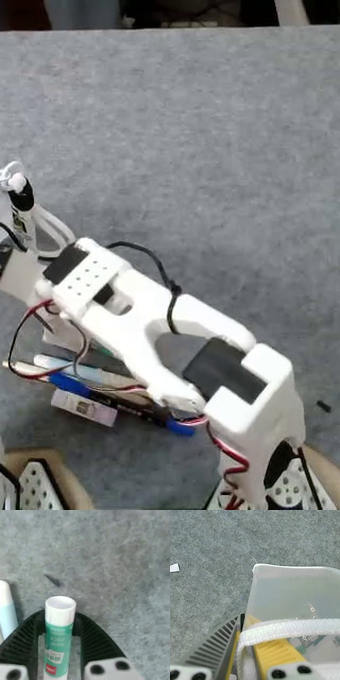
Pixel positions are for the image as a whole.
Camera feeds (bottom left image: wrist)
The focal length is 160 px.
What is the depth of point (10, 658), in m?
0.083
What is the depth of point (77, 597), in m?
0.110
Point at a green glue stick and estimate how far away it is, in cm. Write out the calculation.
Position in the image: (59, 637)
Edges: (45, 637), (71, 639)
Span in pixels = √((71 - 45)² + (639 - 637)²) = 26 px
Real span ≈ 1.8 cm
Distance from the camera = focal length × real span / span in pixels = 160 × 1.8 / 26 = 11.1 cm
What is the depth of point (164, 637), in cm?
12.5
